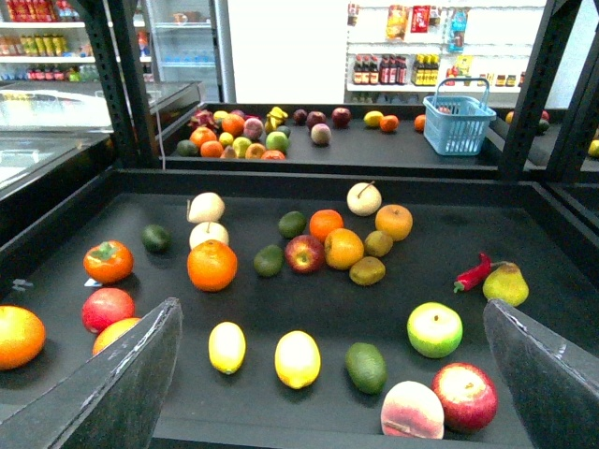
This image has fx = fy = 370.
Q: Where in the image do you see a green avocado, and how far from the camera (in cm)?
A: column 365, row 368, 52.7 centimeters
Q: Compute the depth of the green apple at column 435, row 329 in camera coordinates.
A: 56.9 centimeters
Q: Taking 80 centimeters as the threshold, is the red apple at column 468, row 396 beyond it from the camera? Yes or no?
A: no
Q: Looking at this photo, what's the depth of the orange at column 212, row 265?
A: 68.9 centimeters
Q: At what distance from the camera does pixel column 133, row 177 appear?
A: 108.1 centimeters
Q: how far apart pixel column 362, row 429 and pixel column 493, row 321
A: 46.5 centimeters
